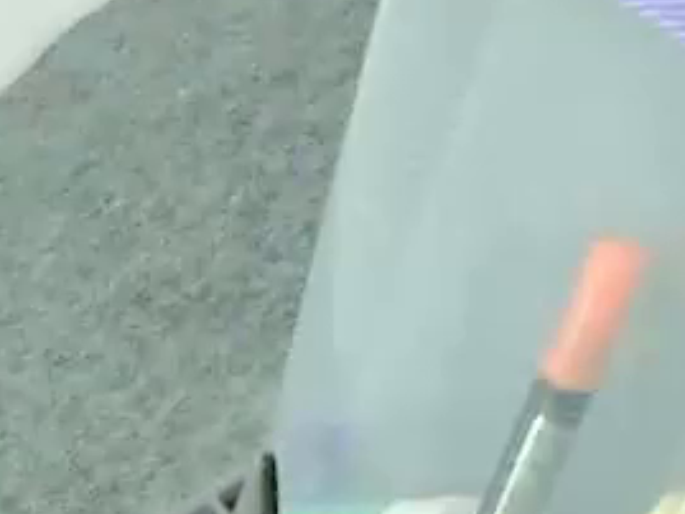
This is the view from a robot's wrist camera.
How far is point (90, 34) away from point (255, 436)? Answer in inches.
11.8
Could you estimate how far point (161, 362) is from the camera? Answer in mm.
403
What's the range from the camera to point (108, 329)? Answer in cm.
42.4
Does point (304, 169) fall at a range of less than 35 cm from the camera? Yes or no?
No
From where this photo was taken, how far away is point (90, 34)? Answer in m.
0.591
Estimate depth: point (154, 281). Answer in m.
0.436
